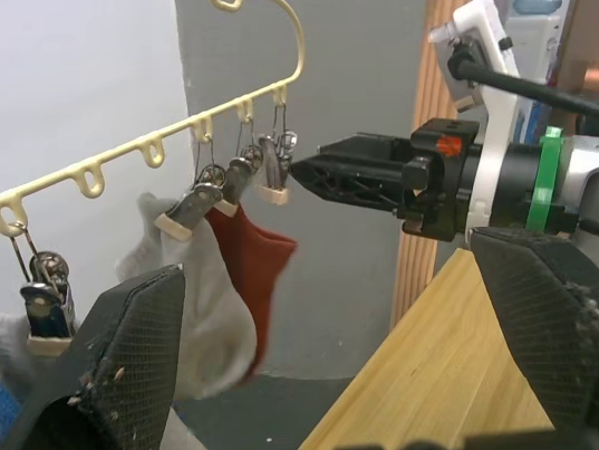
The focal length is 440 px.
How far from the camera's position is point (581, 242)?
0.19 m

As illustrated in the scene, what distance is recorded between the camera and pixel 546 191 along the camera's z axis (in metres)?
0.19

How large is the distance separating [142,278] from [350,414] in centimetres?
30.5

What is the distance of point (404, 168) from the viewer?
216 millimetres

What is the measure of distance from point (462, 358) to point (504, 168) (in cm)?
27.0

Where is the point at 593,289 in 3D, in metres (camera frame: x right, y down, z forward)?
(0.046, 0.010, 0.068)

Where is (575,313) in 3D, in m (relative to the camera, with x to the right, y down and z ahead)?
(0.042, 0.013, 0.067)

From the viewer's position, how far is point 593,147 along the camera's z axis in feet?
0.61

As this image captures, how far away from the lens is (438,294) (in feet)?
1.70

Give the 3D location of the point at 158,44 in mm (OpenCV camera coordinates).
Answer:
(-265, -340, 835)

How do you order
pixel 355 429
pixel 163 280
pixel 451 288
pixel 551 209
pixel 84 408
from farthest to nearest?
pixel 451 288, pixel 355 429, pixel 551 209, pixel 163 280, pixel 84 408

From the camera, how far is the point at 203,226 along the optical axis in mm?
237

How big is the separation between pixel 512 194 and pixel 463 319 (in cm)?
30.2

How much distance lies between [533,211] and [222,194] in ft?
0.49

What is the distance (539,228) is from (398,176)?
67mm

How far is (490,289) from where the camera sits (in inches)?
4.00

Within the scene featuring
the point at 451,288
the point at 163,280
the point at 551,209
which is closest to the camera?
the point at 163,280

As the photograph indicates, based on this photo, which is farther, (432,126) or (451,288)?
(451,288)

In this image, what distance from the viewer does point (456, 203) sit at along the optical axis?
21.3 cm

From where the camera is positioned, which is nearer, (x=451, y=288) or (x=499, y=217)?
(x=499, y=217)

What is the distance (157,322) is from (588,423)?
0.07 metres

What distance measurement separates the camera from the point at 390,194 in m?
0.23

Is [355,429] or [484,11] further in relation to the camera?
[355,429]
